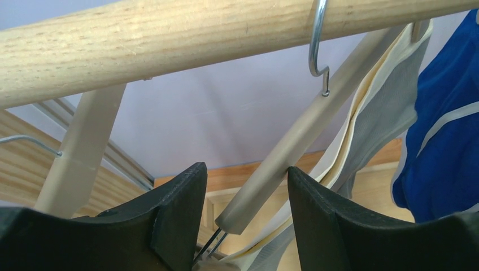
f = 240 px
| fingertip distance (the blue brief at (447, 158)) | 8.5 in |
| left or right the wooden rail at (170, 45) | left |
